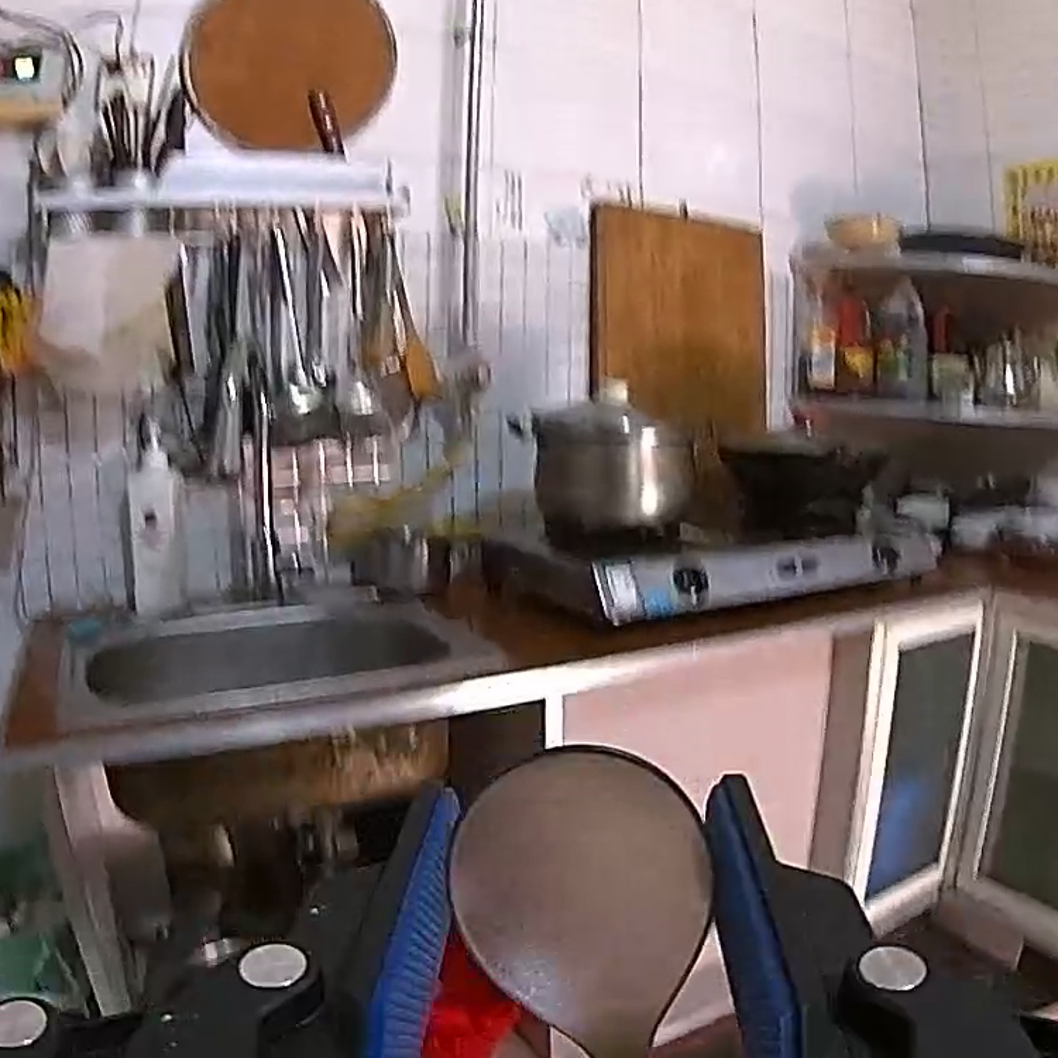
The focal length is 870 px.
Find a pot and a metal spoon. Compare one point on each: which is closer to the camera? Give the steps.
Pot: at (615, 463), depth ≈ 121.6 cm
Metal spoon: at (580, 893), depth ≈ 11.6 cm
Depths: 11.6 < 121.6
Closer: metal spoon
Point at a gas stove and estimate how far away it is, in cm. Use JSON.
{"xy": [721, 562], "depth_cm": 120.4}
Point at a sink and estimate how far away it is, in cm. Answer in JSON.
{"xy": [263, 660], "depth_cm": 102.4}
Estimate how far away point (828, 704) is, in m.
1.371
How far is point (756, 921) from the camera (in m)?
0.090
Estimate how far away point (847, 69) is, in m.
1.834
